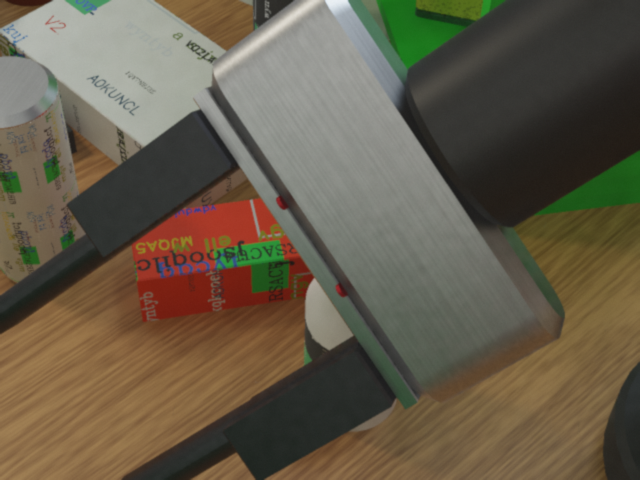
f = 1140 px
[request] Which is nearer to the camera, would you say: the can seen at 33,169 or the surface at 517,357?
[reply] surface at 517,357
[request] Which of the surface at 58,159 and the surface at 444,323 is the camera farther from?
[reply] surface at 58,159
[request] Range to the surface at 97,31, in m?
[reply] 0.747
